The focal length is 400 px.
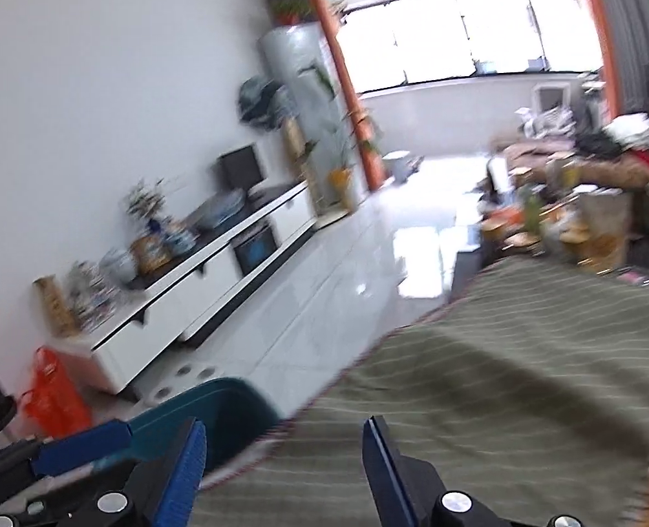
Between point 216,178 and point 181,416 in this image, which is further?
point 216,178

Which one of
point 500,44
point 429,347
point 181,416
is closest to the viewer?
point 429,347

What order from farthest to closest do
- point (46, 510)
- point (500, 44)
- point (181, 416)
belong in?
point (500, 44) → point (181, 416) → point (46, 510)

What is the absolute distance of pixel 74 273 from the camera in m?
1.536

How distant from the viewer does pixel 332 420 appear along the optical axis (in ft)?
0.771

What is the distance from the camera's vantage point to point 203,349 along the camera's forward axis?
5.990ft

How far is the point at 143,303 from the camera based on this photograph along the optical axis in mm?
1580

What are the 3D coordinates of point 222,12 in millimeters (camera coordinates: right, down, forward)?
(-752, -2122, 2738)

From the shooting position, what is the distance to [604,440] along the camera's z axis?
173mm

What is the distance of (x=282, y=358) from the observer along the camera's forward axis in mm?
1632

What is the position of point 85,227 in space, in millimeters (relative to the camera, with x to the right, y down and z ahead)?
(-1130, -213, 1652)

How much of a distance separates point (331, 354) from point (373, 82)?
4.080m

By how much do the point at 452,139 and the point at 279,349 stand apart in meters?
3.704

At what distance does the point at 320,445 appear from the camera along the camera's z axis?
0.739ft

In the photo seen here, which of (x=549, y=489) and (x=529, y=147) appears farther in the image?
(x=529, y=147)

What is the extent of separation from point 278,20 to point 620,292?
375.2 cm

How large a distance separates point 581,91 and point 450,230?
9.365 ft

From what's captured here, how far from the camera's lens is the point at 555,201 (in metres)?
1.316

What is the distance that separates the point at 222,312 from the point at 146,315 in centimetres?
51.6

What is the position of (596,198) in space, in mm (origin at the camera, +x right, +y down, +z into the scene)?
(734, -204, 877)

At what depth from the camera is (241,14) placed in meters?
2.968

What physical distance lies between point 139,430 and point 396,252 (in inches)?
83.13

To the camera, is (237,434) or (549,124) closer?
(237,434)
